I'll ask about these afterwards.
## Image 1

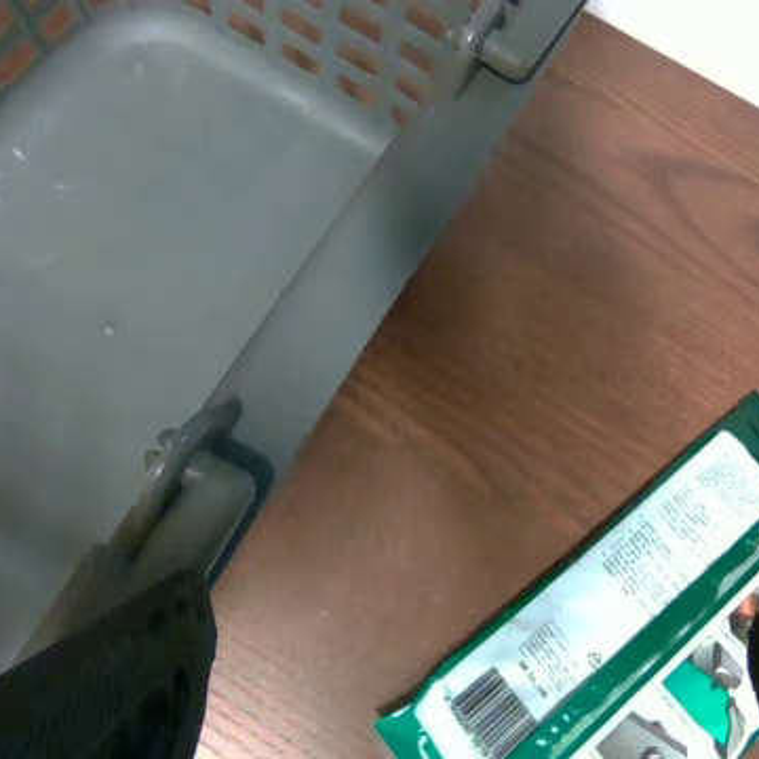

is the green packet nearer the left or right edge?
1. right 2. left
1
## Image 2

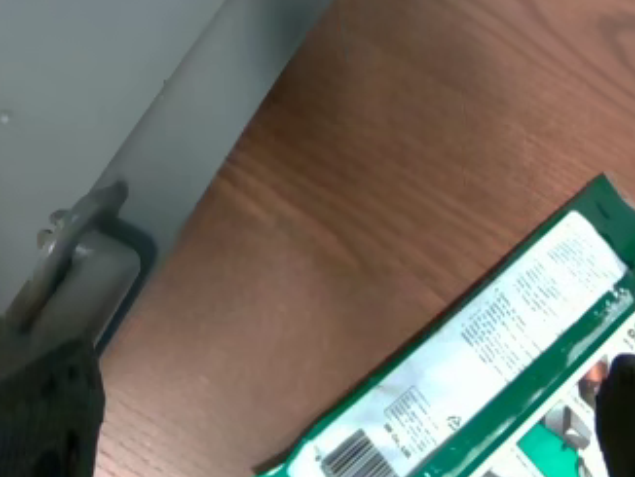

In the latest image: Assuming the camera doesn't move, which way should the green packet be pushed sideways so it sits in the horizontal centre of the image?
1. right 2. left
2
